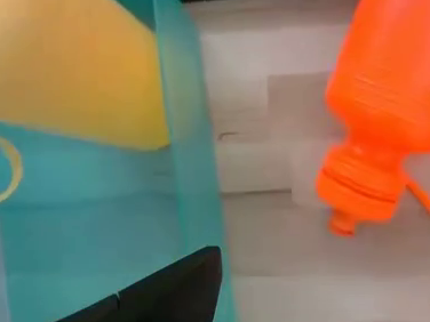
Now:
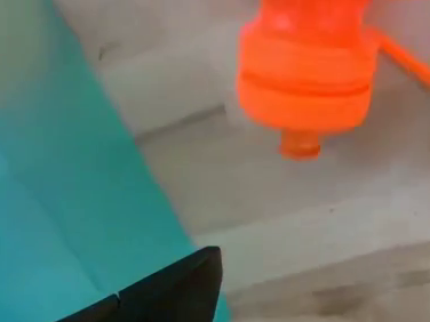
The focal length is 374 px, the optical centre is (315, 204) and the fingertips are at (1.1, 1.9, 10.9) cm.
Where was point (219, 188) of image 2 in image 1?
[266, 244]
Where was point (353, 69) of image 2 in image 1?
[391, 187]
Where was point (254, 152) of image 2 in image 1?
[302, 225]
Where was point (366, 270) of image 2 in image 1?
out of view
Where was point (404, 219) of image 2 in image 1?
[395, 302]
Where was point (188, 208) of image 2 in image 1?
[238, 252]
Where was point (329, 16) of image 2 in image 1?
[384, 154]
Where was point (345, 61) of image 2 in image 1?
[388, 181]
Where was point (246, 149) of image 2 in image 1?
[297, 221]
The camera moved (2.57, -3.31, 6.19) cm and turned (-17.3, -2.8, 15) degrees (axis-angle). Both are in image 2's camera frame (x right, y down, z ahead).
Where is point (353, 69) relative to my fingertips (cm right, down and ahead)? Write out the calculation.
In image 1: (391, 187)
Lens distortion: small
Without the rotation = (391, 187) rotated by (17.3, 2.8, -15) degrees = (393, 45)
Parallax in x = 393 − 353 = 40 px
Pixels from centre = 393 − 315 = 78 px
Depth = (focal length × move right − pixels from centre × move ahead) ÷ parallax = (374 × 2.57 − 78 × 6.19) ÷ 40 = (961.18 − 482.82) ÷ 40 = 478.36 ÷ 40 = 12.0 cm
Right of the camera = (x − centre x) × depth ÷ focal length = (353 − 315) × 12.0 ÷ 374 = 1.2 cm
Down from the camera = (y − centre y) × depth ÷ focal length = (69 − 204) × 12.0 ÷ 374 = -4.3 cm
From the fingertips = (right, down, depth) − fingertips = (1.2, -4.3, 12.0) − (1.1, 1.9, 10.9) = (0.1, -6.2, 1.1) cm
Between the fingers? no
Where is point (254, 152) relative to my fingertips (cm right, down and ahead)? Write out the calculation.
In image 1: (302, 225)
Lens distortion: small
Without the rotation = (302, 225) rotated by (17.3, 2.8, -15) degrees = (311, 112)
Parallax in x = 311 − 254 = 57 px
Pixels from centre = 311 − 315 = -4 px
Depth = (focal length × move right − pixels from centre × move ahead) ÷ parallax = (374 × 2.57 − (-4) × 6.19) ÷ 57 = (961.18 − (-24.76)) ÷ 57 = 985.94 ÷ 57 = 17.3 cm
Right of the camera = (x − centre x) × depth ÷ focal length = (254 − 315) × 17.3 ÷ 374 = -2.8 cm
Down from the camera = (y − centre y) × depth ÷ focal length = (152 − 204) × 17.3 ÷ 374 = -2.4 cm
From the fingertips = (right, down, depth) − fingertips = (-2.8, -2.4, 17.3) − (1.1, 1.9, 10.9) = (-3.9, -4.3, 6.4) cm
Between the fingers? no
